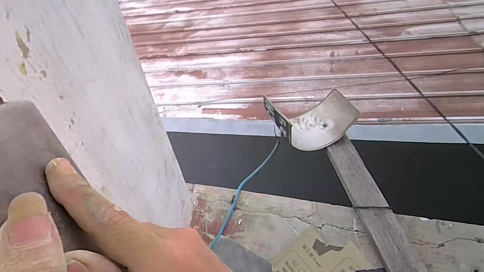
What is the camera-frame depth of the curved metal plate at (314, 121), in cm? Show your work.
Opposite edges: (273, 121), (360, 113)
Physical size parallel to the image plane ≈ 19.4 cm
Apparent size = √((360 - 273)² + (121 - 113)²) = 87 px
Focal length ≈ 270 px
Distance from the camera = focal length · physical size / apparent size = 270 · 19.4 / 87 = 60.2 cm
